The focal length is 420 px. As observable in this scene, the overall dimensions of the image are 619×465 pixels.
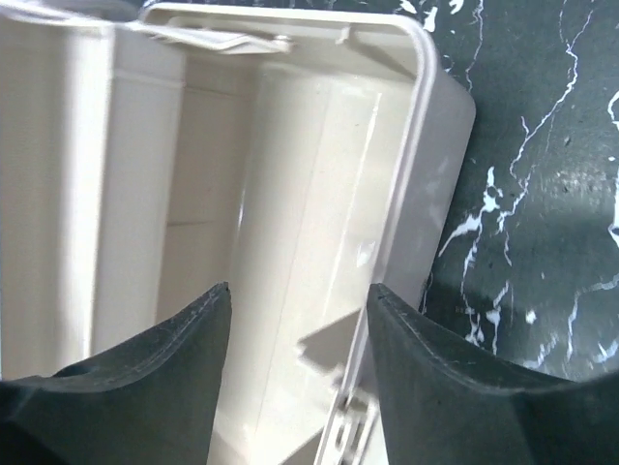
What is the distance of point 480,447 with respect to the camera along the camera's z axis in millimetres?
57

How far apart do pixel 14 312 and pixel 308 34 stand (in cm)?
32.5

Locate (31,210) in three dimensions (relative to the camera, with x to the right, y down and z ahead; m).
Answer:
(-0.231, -0.018, 0.343)

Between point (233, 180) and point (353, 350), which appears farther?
point (233, 180)

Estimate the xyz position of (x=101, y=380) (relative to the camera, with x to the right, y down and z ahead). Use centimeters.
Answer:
(-3.2, 2.3, 6.3)

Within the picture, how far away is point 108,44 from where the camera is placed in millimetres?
198

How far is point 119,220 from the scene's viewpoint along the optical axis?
24.9 cm

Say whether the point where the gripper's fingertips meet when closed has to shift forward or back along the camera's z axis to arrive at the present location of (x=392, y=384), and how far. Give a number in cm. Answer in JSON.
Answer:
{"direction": "back", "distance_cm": 4.2}

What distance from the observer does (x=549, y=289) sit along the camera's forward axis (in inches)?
9.44

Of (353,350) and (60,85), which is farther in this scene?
(60,85)

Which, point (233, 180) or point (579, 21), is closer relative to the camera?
point (579, 21)

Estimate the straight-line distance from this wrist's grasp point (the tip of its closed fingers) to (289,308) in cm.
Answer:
22.2

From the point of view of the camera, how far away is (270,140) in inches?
14.21

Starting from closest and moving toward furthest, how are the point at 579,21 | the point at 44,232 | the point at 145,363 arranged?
the point at 145,363 → the point at 579,21 → the point at 44,232

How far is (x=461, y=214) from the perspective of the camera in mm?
267

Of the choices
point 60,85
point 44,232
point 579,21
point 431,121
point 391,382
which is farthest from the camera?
point 44,232

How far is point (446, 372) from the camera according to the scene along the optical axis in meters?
0.071

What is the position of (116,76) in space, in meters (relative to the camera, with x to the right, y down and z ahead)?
(-0.095, -0.077, 0.205)

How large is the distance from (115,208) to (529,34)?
0.835 ft

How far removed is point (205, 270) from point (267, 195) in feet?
0.297

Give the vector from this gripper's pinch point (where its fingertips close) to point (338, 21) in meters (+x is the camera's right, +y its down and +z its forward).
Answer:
(0.017, -0.113, 0.036)

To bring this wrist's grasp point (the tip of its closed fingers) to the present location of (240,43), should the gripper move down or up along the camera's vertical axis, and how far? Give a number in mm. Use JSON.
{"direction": "up", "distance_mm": 123}

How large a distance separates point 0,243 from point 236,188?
0.639 feet

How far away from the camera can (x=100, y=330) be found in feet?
0.821

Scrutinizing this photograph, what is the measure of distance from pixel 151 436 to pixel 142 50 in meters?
0.197

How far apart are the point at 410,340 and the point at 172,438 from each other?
5.3cm

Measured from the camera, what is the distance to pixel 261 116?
36.6cm
